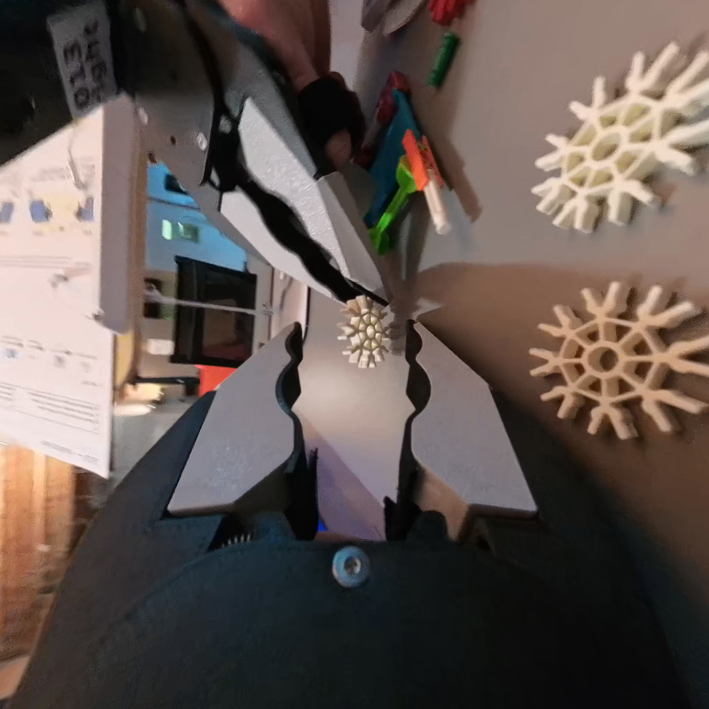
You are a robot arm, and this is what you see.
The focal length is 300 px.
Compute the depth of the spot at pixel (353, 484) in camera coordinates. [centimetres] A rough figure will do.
20 centimetres
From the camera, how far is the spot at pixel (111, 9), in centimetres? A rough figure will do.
12 centimetres
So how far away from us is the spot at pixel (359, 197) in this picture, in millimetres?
160 millimetres
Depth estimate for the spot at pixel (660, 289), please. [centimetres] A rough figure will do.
7 centimetres
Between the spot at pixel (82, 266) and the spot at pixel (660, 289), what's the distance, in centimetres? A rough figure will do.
41 centimetres
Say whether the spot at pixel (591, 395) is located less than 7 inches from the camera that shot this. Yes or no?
yes
